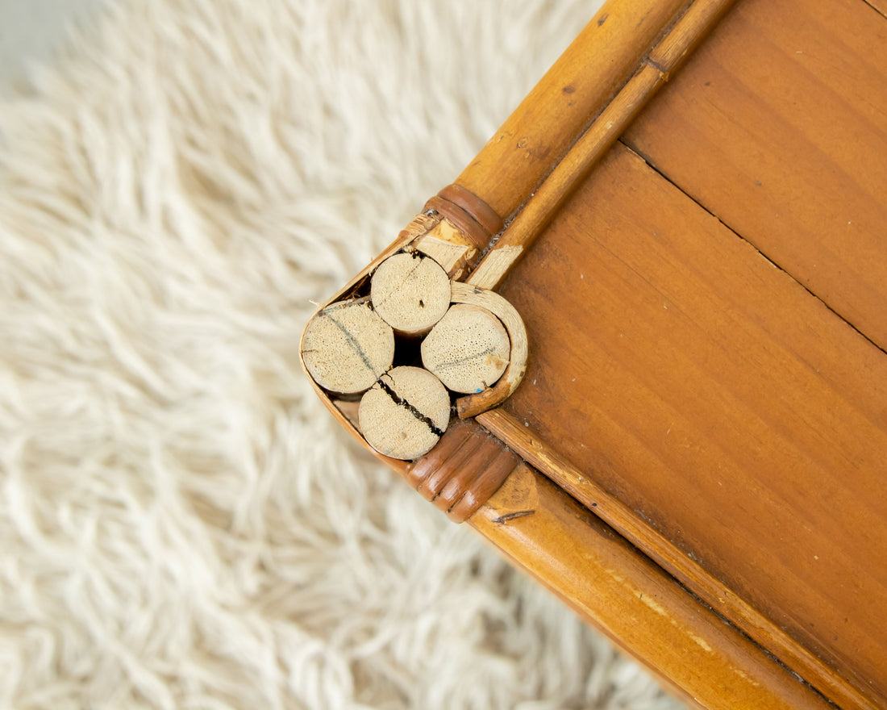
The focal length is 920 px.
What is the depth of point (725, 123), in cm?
27.5
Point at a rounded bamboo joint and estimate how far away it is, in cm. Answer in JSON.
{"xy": [347, 347], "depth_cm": 24.8}
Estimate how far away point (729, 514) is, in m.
0.257
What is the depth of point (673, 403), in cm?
26.1
